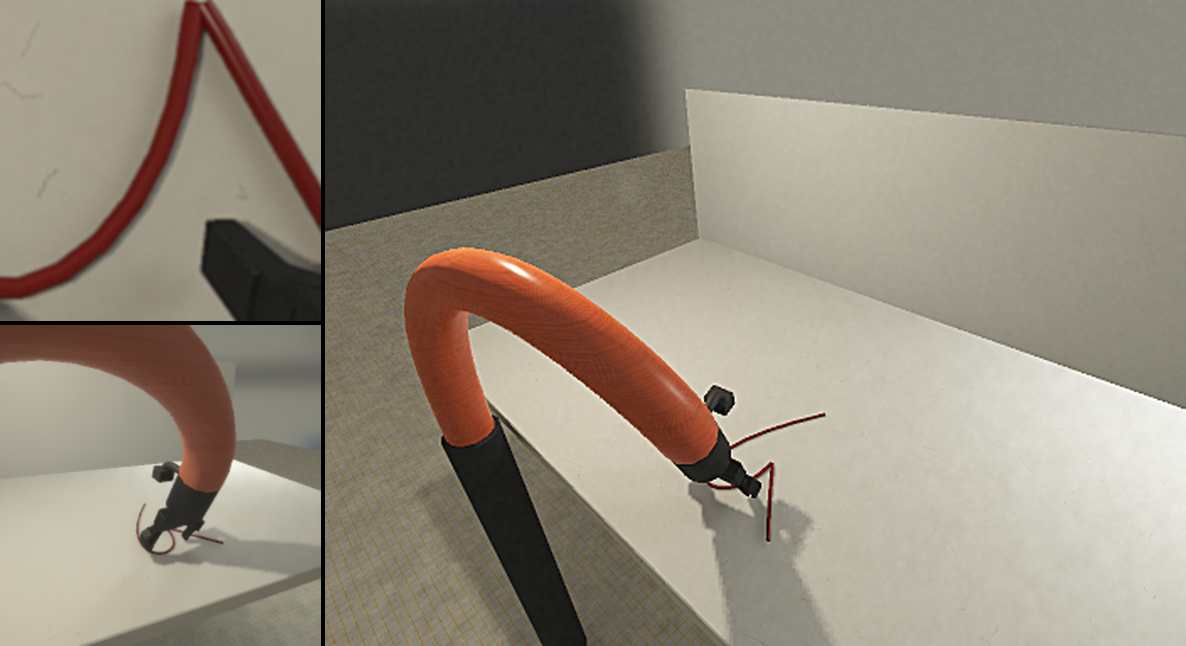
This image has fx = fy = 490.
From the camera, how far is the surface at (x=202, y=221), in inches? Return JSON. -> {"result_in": 5.8}
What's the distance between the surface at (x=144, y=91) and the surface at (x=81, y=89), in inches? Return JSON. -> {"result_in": 0.7}
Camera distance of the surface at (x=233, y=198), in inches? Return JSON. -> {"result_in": 6.0}
